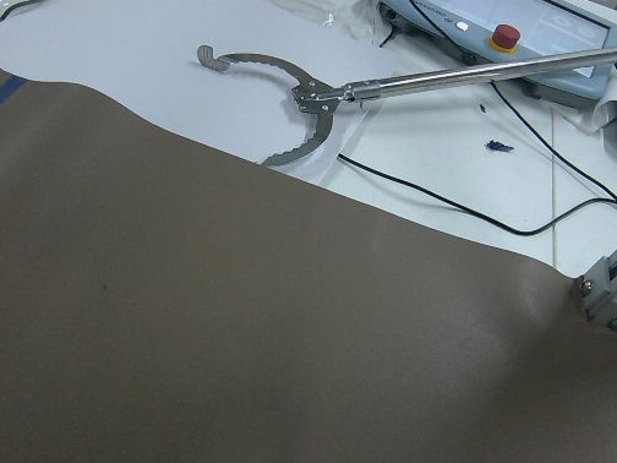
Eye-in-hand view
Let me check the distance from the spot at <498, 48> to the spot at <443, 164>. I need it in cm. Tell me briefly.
Straight line: 18.7 cm.
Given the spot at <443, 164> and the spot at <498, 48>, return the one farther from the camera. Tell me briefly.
The spot at <498, 48> is the farther one.
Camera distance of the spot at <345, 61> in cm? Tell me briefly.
I'd estimate 62.1 cm.
